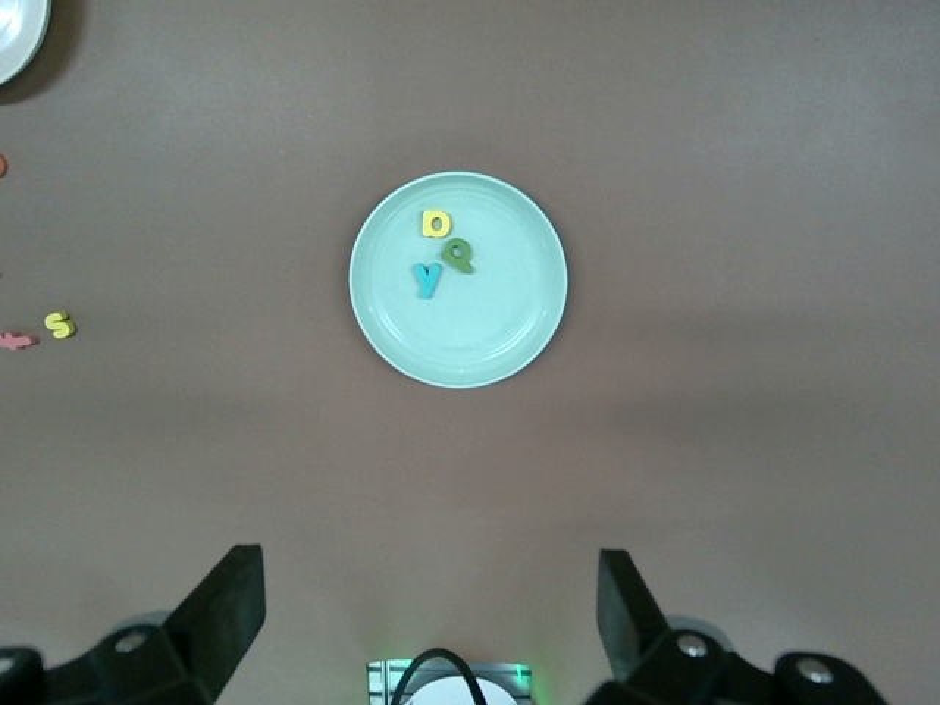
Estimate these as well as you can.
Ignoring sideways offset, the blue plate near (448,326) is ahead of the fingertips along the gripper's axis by 0.40 m.
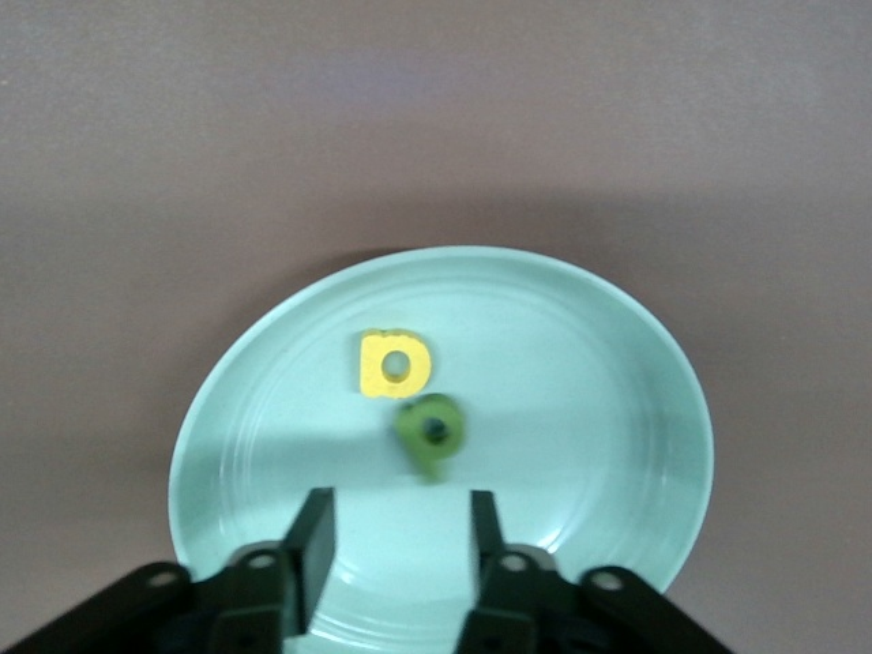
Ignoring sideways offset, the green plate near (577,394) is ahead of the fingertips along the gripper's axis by 0.05 m.
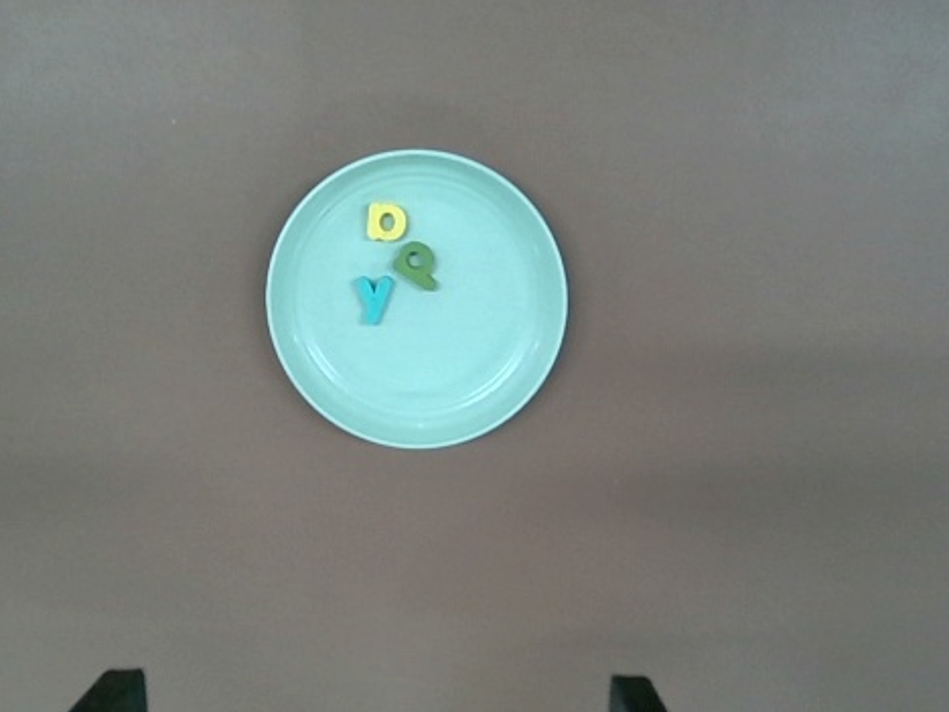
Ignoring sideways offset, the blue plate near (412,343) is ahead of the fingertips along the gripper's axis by 0.39 m.
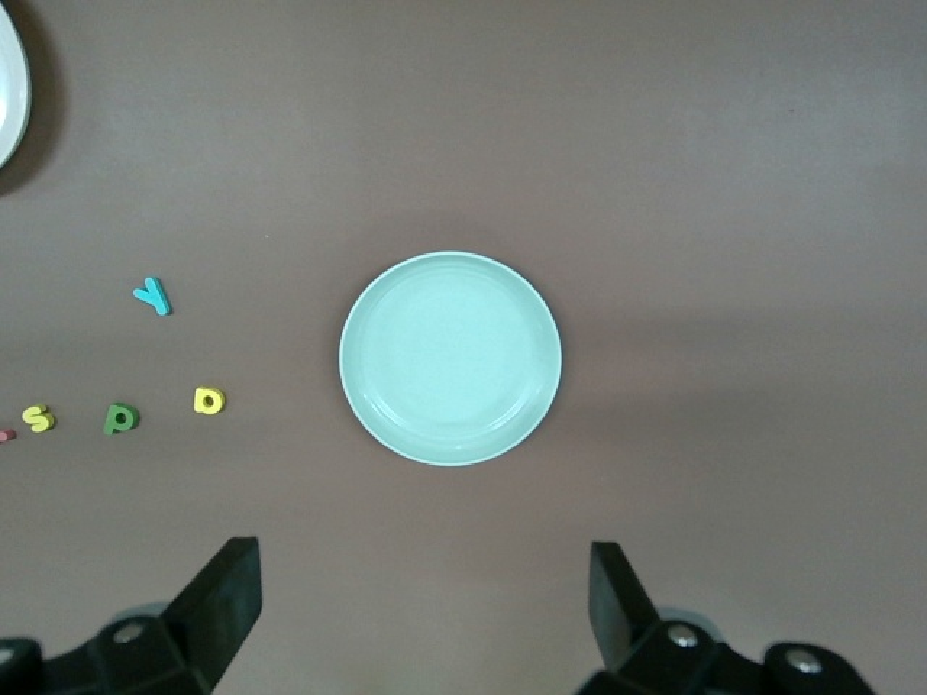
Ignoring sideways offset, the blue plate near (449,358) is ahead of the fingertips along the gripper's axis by 0.36 m.
